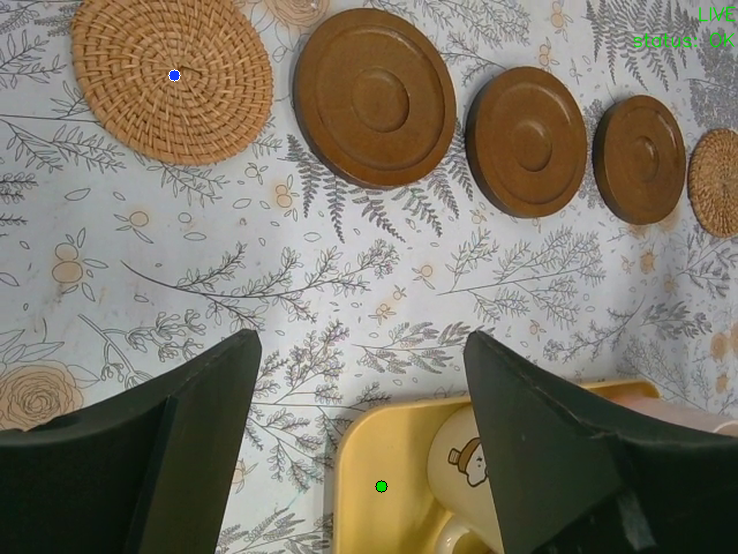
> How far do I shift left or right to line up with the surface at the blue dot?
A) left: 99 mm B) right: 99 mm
A) left: 99 mm
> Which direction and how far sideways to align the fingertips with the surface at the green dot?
Right: 10 mm.
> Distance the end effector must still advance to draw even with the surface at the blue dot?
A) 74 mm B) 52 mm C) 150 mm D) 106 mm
C) 150 mm
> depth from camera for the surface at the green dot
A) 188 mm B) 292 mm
B) 292 mm
